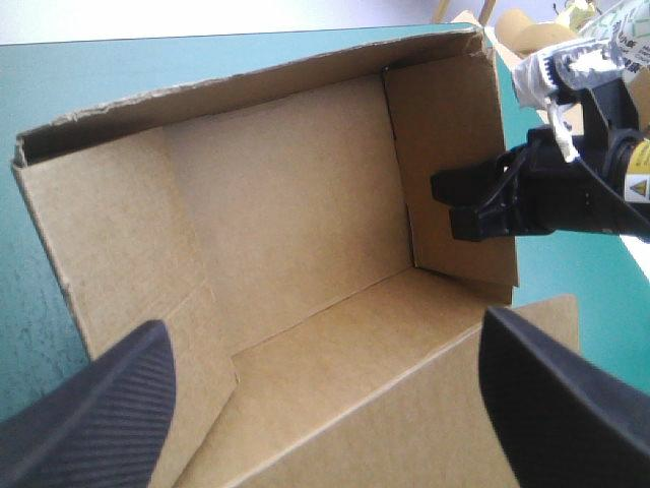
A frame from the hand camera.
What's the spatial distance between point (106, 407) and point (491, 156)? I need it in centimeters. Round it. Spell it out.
Thirty-four centimetres.
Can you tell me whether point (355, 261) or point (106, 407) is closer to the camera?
Point (106, 407).
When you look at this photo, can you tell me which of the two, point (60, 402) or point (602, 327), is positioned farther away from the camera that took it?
Point (602, 327).
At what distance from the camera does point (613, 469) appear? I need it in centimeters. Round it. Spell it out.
Seven centimetres.
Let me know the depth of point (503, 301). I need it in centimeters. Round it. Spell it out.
Forty centimetres.
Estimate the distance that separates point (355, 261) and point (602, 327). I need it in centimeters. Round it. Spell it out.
Forty centimetres.
